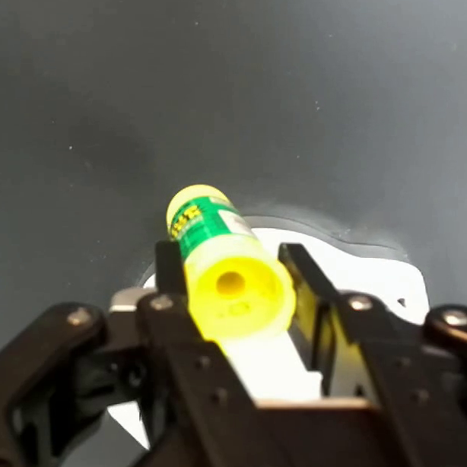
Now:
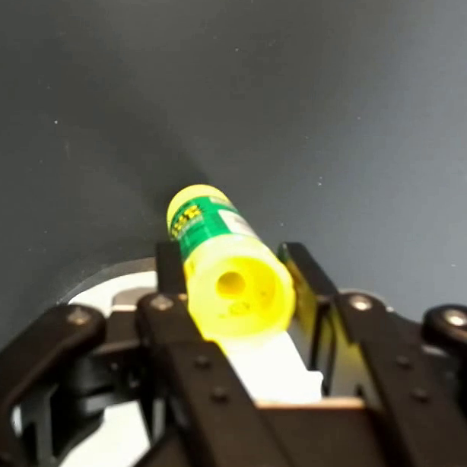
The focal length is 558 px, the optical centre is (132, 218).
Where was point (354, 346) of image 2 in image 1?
on the gripper
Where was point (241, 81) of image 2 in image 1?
[211, 48]
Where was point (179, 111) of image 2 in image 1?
[169, 96]
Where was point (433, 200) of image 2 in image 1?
[430, 80]
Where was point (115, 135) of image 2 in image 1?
[122, 138]
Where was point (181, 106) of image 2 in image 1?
[168, 90]
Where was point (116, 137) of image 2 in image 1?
[125, 139]
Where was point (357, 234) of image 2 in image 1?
[371, 138]
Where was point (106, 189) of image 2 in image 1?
[134, 186]
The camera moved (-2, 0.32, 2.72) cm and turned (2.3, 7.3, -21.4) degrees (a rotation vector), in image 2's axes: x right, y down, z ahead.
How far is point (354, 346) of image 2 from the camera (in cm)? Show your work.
In image 1: it moves with the camera, so can't triangulate
Estimated depth ≈ 10.8 cm
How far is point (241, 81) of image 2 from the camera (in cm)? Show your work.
In image 1: (211, 48)
Lens distortion: small
Corrected for the turn = (211, 48) rotated by (-2.3, -7.3, 21.4) degrees = (191, 101)
Parallax in x = 191 - 241 = -50 px
Pixels from centre = 191 - 132 = 59 px
Depth = (focal length * move right - pixels from centre * move ahead) / parallax = (558 * (-2) - 59 * 2.72) / (-50) = (-1116 - 160.48) / (-50) = -1276.48 / (-50) = 25.5 cm
